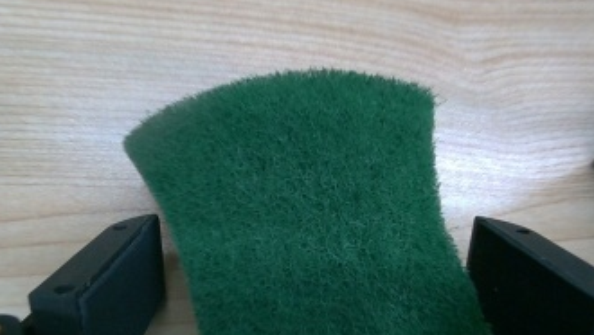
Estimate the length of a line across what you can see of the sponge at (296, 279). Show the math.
Physical size ~ 5.9 cm
Edges: (195, 308), (450, 237)
Apparent size = sqrt((450 - 195)**2 + (308 - 237)**2) = 265 px
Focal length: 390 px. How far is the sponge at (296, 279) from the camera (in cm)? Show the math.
Distance from the camera = focal length * physical size / apparent size = 390 * 5.9 / 265 = 8.7 cm
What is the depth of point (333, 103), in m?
0.09
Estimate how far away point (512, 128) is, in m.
0.13
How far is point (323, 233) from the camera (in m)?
0.08
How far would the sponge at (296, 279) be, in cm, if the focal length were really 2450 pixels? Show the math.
Distance from the camera = focal length * physical size / apparent size = 2450 * 5.9 / 265 = 54.5 cm
